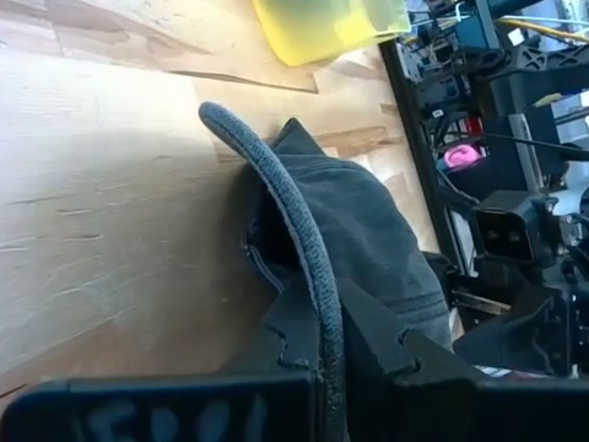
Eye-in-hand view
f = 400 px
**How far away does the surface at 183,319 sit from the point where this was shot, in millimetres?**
Approx. 142 millimetres.

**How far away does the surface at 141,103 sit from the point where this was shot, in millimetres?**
Approx. 149 millimetres.

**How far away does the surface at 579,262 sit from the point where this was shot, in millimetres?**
Approx. 299 millimetres.

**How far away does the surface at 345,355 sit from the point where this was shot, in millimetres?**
Approx. 83 millimetres.

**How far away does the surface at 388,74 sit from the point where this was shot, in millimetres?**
Approx. 488 millimetres.

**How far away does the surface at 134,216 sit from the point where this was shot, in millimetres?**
Approx. 135 millimetres.

